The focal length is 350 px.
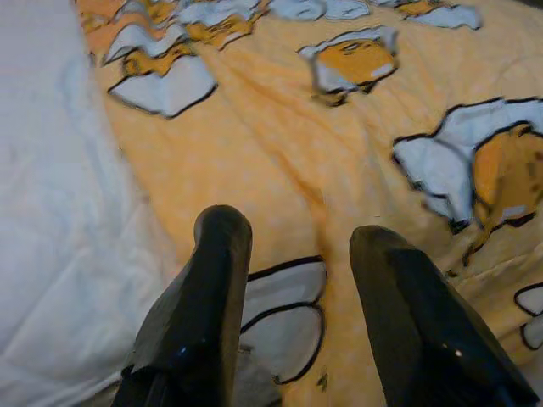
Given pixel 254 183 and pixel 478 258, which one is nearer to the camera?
pixel 254 183

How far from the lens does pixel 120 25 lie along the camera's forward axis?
0.539m

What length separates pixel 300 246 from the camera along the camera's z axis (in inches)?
11.51

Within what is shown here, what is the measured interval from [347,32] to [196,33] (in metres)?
0.233

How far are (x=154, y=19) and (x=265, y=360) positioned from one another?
56.1cm

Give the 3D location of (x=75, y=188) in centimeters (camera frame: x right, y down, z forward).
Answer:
(-18.1, -1.5, 31.3)

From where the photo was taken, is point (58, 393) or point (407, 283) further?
point (58, 393)

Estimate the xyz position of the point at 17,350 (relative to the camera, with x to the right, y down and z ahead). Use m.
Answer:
(-0.183, 0.104, 0.245)

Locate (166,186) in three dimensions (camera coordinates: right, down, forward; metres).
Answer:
(-0.095, -0.016, 0.306)

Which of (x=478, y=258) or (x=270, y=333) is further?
(x=478, y=258)

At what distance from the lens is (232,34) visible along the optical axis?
0.526 metres

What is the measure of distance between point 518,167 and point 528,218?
6.5 cm

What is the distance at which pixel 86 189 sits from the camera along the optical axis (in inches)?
12.31

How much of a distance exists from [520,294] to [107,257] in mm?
498

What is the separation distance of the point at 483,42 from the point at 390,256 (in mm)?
558

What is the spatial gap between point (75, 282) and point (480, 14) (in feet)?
2.297

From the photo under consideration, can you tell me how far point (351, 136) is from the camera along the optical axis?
32.2cm

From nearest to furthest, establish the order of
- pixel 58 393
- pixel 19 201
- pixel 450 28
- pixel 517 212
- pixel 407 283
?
1. pixel 407 283
2. pixel 58 393
3. pixel 19 201
4. pixel 517 212
5. pixel 450 28

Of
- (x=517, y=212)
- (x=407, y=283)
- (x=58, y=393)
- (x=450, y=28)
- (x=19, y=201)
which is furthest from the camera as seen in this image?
(x=450, y=28)

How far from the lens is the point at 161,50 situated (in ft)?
1.514

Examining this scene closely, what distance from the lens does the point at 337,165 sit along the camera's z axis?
0.308m

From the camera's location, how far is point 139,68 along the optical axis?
0.425 meters

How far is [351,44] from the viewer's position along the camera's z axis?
0.497m
